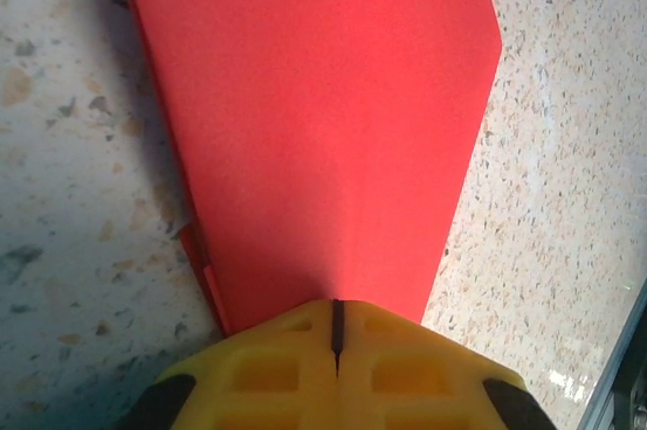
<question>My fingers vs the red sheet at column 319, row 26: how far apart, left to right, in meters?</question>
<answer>0.003m to the left</answer>
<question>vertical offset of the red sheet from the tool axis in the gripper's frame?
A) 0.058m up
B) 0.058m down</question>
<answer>A</answer>
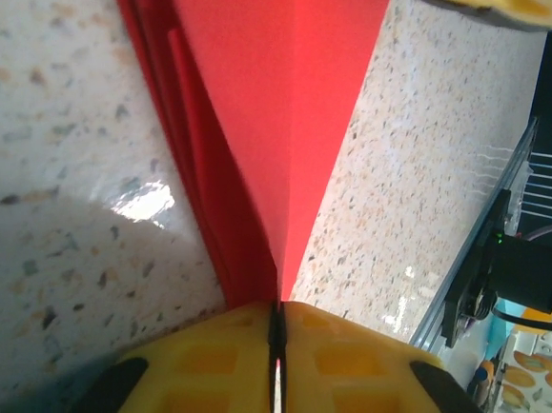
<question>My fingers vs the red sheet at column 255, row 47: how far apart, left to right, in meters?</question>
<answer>0.005m to the left</answer>
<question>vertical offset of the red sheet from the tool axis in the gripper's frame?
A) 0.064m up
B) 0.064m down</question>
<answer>A</answer>
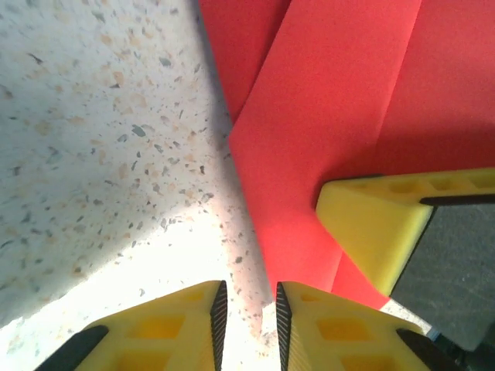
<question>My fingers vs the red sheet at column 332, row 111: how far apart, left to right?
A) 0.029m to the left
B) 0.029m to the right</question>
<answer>B</answer>
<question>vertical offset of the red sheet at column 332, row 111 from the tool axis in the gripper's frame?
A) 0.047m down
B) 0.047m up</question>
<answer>B</answer>
